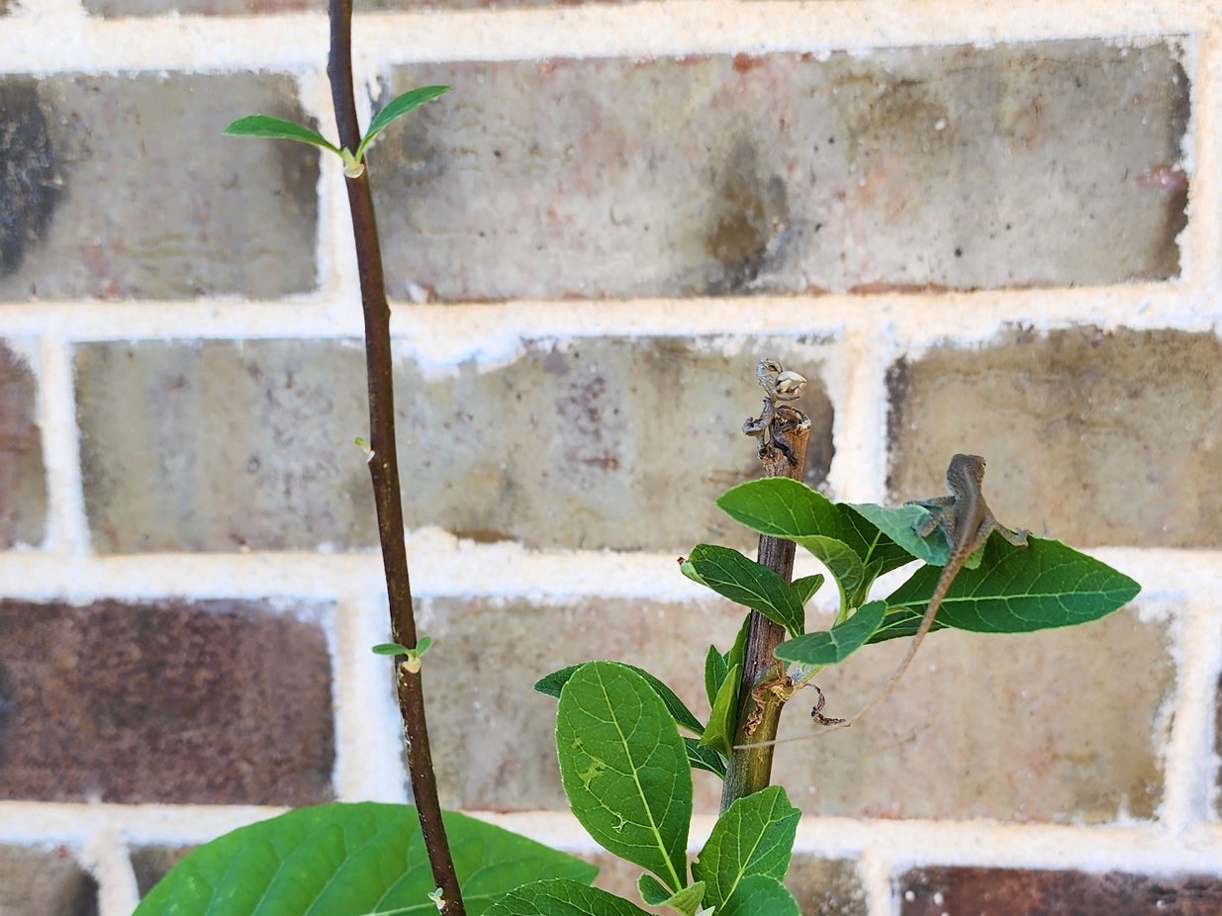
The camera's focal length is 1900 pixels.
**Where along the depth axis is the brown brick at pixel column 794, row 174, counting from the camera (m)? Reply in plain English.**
The brown brick at pixel column 794, row 174 is at a depth of 0.471 m.

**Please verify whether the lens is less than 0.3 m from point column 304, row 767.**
no

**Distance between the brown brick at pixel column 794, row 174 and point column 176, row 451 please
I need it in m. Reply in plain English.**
The straight-line distance between the brown brick at pixel column 794, row 174 and point column 176, row 451 is 0.177 m.

